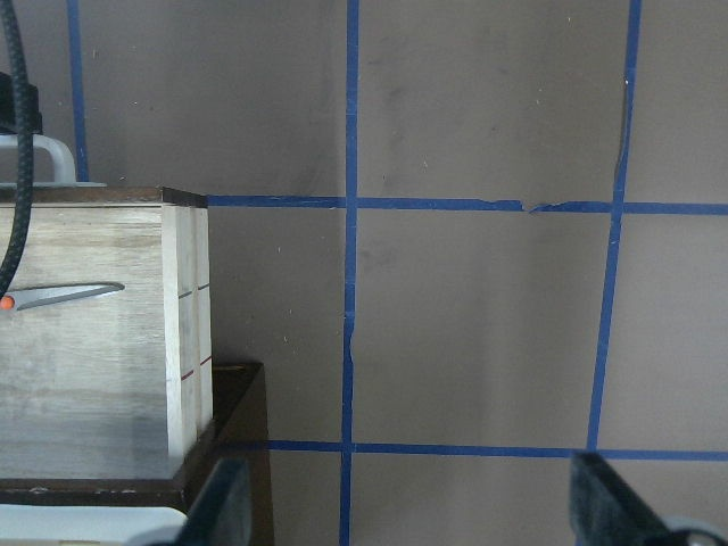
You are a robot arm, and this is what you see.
How far is point (378, 154) from me, looking through this camera (m)? Reply in plain English.
Answer:
0.468 m or so.
Determine whether point (174, 246) or point (224, 314) is closer to the camera. Reply in plain English.
Answer:
Point (174, 246), by the look of it.
How far off is point (171, 214) from whoever took this picture (m)? Reply in plain English.
Answer:
Close to 0.326 m.
How far off is point (388, 358) from whoever took this picture (m)? Reply in plain English.
Answer:
Somewhere near 0.501 m.
